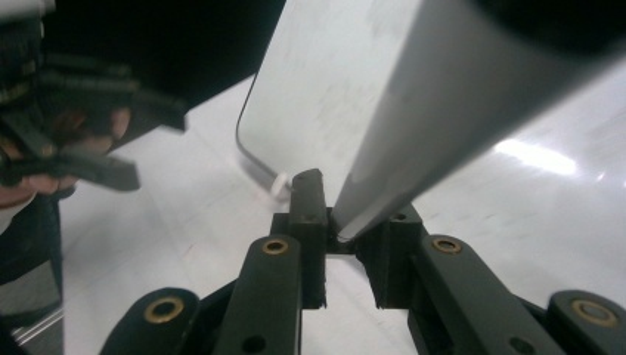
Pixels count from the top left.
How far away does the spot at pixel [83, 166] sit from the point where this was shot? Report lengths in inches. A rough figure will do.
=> The camera is 8 in from the spot at pixel [83, 166].
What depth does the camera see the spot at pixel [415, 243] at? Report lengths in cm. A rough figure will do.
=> I'd say 8 cm.
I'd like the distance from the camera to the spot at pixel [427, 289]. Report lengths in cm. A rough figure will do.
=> Maybe 7 cm.
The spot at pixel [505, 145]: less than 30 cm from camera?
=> Yes
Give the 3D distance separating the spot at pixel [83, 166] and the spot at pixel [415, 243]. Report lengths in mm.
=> I get 208 mm.
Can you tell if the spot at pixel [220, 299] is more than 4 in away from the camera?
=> No
